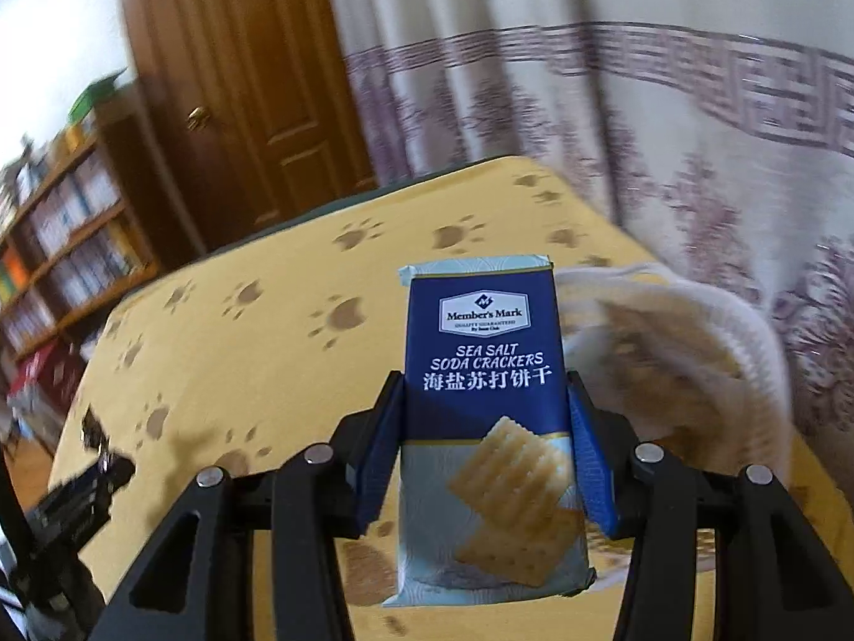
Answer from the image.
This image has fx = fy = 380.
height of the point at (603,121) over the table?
About 112 millimeters

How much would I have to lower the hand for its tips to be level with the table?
About 118 millimeters

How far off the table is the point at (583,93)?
About 141 millimeters

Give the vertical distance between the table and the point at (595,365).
About 82 millimeters

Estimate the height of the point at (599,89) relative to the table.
About 142 millimeters

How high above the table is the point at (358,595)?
About 0 millimeters

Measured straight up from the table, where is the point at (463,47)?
About 173 millimeters

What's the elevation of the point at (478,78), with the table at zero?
About 117 millimeters

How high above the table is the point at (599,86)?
About 146 millimeters

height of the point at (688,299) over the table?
About 65 millimeters

